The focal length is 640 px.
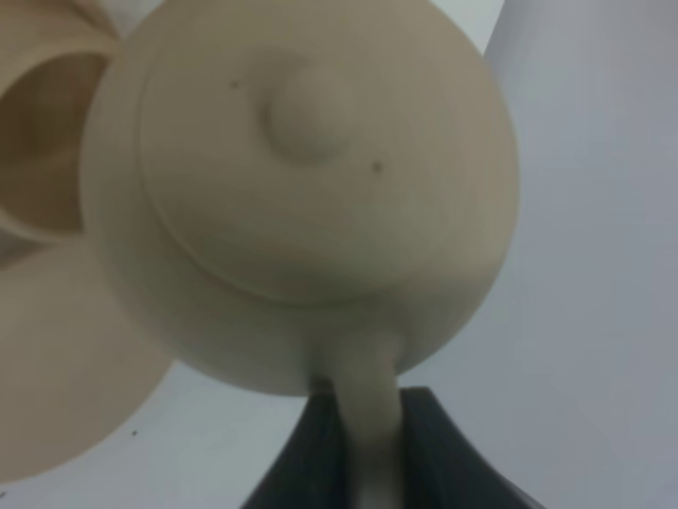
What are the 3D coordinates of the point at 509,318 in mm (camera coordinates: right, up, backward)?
(130, -49, -503)

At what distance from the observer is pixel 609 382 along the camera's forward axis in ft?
1.535

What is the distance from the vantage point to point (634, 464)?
46.6 cm

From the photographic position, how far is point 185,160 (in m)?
0.121

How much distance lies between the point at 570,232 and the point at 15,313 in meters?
0.366

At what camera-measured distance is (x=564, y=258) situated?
471mm

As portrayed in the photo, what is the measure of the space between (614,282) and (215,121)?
397 millimetres

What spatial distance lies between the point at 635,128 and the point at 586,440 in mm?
228

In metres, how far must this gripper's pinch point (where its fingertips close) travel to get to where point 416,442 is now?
0.026

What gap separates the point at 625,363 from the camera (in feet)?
1.507

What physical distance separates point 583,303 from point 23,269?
0.376 metres

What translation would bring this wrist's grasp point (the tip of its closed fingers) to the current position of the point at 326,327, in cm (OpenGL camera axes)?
(-0.5, 1.6, -0.2)

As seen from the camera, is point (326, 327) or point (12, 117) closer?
point (326, 327)

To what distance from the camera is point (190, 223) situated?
0.120m

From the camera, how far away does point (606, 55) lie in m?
0.423

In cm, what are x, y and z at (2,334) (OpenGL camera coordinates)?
(-12.1, -2.8, -23.4)

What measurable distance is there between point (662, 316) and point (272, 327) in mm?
394

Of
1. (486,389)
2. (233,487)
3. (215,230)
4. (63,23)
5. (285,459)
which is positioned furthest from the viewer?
(486,389)

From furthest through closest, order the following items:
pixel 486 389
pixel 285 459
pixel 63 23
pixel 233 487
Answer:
pixel 486 389 > pixel 233 487 > pixel 63 23 > pixel 285 459

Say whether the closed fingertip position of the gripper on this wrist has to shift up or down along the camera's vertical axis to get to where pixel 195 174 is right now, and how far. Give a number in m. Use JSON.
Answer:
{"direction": "up", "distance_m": 0.045}

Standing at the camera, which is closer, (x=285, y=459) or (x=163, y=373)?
(x=285, y=459)

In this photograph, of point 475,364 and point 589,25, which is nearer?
point 589,25

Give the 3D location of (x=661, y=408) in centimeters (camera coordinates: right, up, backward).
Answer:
(22.1, -10.6, -45.0)

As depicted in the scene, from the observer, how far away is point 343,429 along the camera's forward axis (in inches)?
4.01

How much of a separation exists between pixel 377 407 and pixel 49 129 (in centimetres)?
13.9

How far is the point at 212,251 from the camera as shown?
120 mm

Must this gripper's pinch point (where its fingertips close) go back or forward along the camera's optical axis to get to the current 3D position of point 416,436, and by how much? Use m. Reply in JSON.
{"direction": "back", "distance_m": 0.023}
